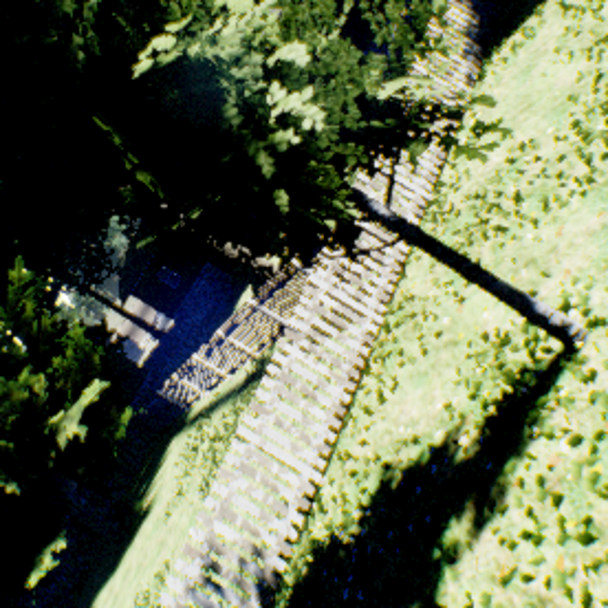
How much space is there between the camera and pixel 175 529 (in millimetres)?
16692

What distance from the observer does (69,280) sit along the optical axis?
1426 inches

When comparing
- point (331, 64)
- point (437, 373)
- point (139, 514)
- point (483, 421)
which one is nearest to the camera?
point (331, 64)

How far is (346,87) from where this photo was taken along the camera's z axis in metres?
5.74

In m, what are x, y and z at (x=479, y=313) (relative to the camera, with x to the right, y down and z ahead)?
(1.87, 0.04, 8.27)

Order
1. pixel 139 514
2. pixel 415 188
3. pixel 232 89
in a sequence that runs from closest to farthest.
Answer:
1. pixel 232 89
2. pixel 415 188
3. pixel 139 514

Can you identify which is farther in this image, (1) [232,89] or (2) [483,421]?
(2) [483,421]

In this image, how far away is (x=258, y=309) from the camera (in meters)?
15.8

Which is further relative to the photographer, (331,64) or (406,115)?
(406,115)

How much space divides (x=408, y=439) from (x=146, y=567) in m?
11.3

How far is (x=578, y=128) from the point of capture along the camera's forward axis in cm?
825

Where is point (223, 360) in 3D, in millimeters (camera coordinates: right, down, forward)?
(-2296, 1424, 19608)

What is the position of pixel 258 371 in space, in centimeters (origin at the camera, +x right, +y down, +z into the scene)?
(-119, 151, 1754)

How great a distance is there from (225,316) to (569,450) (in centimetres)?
2526

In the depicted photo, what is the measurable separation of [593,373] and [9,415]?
16.8 meters

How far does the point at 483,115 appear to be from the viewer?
39.4 feet

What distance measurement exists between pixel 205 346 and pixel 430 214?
937 cm

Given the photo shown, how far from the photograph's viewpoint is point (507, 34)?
1332 centimetres

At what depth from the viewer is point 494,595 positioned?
18.9 feet

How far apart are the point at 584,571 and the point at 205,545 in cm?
516

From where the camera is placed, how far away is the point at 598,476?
5.32 meters

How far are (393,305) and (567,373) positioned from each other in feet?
15.8

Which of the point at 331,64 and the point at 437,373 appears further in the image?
the point at 437,373
